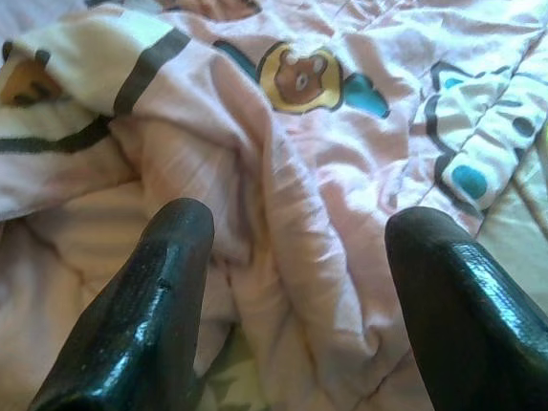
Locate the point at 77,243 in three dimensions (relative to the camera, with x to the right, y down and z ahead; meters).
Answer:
(-0.092, 0.018, 0.178)

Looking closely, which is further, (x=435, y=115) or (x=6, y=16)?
(x=435, y=115)

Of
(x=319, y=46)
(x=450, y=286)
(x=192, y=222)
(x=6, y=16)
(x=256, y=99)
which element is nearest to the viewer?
(x=450, y=286)

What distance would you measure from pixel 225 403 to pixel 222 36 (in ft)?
0.842

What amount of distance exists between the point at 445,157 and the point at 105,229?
256mm

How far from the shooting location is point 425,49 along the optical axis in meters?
0.366

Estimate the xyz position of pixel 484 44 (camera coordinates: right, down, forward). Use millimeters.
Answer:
(223, -171, 403)

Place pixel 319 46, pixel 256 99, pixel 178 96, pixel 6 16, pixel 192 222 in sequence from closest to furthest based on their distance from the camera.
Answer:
pixel 192 222
pixel 178 96
pixel 256 99
pixel 6 16
pixel 319 46

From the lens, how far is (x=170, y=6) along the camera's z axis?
40.5 centimetres

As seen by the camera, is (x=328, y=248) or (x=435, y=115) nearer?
(x=328, y=248)

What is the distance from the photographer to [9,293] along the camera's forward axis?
0.163m

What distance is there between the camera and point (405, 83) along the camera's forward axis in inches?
12.86

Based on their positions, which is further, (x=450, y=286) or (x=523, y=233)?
(x=523, y=233)

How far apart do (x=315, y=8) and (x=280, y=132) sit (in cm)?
24.9

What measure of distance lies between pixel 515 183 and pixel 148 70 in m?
0.290

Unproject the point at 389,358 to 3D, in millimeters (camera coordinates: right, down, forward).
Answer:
(57, 76, 190)

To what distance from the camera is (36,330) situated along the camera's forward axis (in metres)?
0.165

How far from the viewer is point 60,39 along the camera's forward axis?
17.4 centimetres

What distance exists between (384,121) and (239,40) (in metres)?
0.130

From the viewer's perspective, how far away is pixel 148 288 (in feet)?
0.204

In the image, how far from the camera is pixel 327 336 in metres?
0.192

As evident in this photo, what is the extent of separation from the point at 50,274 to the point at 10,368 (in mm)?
40

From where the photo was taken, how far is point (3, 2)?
0.270 m
